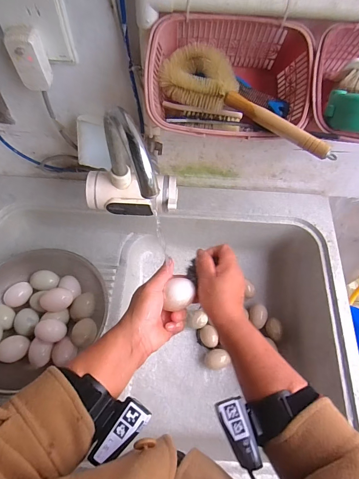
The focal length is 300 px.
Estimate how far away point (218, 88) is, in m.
0.375
